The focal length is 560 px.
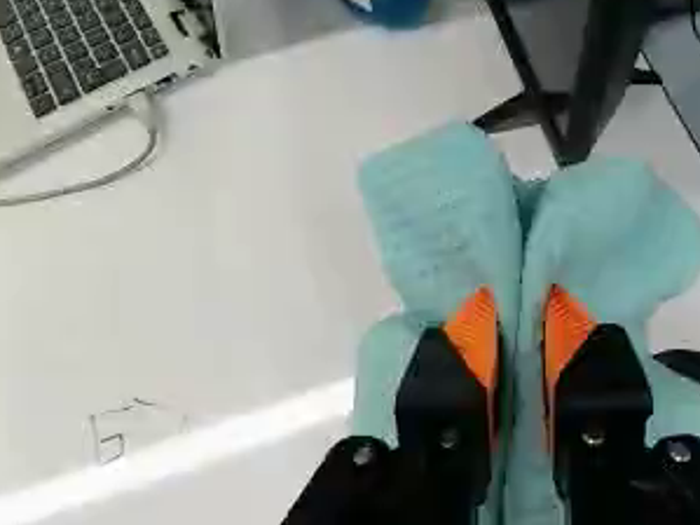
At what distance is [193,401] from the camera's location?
0.389 meters

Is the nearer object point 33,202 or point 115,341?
point 115,341

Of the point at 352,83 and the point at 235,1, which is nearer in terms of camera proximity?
the point at 352,83

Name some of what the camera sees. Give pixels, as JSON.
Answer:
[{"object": "pale green towel", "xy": [614, 233]}]

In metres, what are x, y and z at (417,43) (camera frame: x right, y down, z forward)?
(0.053, -0.178, 0.445)

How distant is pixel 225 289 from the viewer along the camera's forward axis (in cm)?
40.9

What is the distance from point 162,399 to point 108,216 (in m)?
0.139

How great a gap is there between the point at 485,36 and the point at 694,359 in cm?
29.4

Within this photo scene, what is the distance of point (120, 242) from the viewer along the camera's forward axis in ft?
1.447

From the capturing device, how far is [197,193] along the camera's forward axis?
0.441m

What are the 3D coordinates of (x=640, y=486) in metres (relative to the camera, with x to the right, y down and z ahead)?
(0.060, 0.047, 0.110)

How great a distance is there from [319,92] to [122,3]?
18.2cm

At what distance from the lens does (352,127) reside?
43.0 cm

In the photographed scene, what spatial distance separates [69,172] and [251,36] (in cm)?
16.6

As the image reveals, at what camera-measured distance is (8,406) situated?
41.8 centimetres

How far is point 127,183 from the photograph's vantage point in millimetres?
457

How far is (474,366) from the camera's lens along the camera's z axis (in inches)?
5.20

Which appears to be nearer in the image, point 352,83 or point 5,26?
point 352,83
